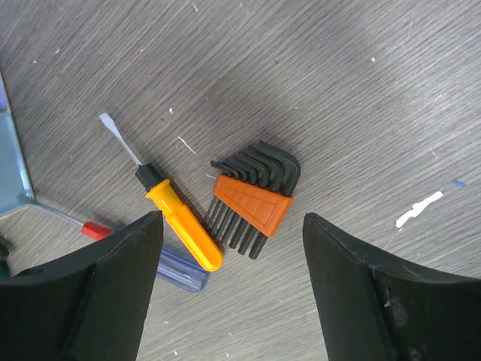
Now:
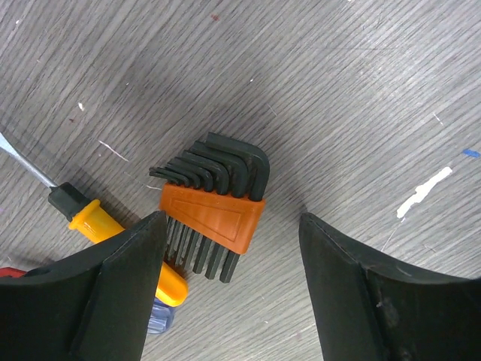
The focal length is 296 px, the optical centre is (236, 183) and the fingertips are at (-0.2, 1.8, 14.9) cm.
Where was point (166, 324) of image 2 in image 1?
[200, 287]
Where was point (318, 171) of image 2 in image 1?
[337, 180]
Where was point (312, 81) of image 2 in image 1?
[340, 114]
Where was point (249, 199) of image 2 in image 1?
[282, 194]
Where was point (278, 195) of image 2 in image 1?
[304, 195]
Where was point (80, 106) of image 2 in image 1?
[170, 110]
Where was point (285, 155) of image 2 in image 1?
[314, 165]
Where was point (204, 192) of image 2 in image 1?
[249, 184]
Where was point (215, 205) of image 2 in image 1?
[255, 196]
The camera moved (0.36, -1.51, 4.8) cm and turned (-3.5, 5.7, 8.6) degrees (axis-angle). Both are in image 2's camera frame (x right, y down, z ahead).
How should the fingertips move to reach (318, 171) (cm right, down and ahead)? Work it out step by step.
In image 1: (337, 180)
Lens distortion: small
Without the rotation = (337, 180) rotated by (3.5, -5.7, -8.6) degrees = (303, 150)
Parallax in y = 150 - 171 = -21 px
Pixels from centre = 150 - 183 = -33 px
Depth = (focal length * move down - pixels from centre * move ahead) / parallax = (296 * (-1.51) - (-33) * 4.8) / (-21) = (-446.96 - (-158.4)) / (-21) = -288.56 / (-21) = 13.7 cm
Right of the camera = (x - centre x) * depth / focal length = (318 - 236) * 13.7 / 296 = 3.8 cm
Down from the camera = (y - centre y) * depth / focal length = (171 - 183) * 13.7 / 296 = -0.6 cm
From the fingertips = (right, down, depth) - fingertips = (3.8, -0.6, 13.7) - (-0.2, 1.8, 14.9) = (4.0, -2.4, -1.2) cm
Would the fingertips close on that exact spot? no
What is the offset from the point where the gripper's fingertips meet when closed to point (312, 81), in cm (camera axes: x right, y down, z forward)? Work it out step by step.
In image 1: (340, 114)
Lens distortion: small
Without the rotation = (340, 114) rotated by (3.5, -5.7, -8.6) degrees = (297, 84)
Parallax in x = 297 - 312 = -15 px
Pixels from centre = 297 - 236 = 61 px
Depth = (focal length * move right - pixels from centre * move ahead) / parallax = (296 * 0.36 - 61 * 4.8) / (-15) = (106.56 - 292.8) / (-15) = -186.24 / (-15) = 12.4 cm
Right of the camera = (x - centre x) * depth / focal length = (312 - 236) * 12.4 / 296 = 3.2 cm
Down from the camera = (y - centre y) * depth / focal length = (81 - 183) * 12.4 / 296 = -4.3 cm
From the fingertips = (right, down, depth) - fingertips = (3.2, -4.3, 12.4) - (-0.2, 1.8, 14.9) = (3.4, -6.1, -2.5) cm
Would the fingertips close on that exact spot? no
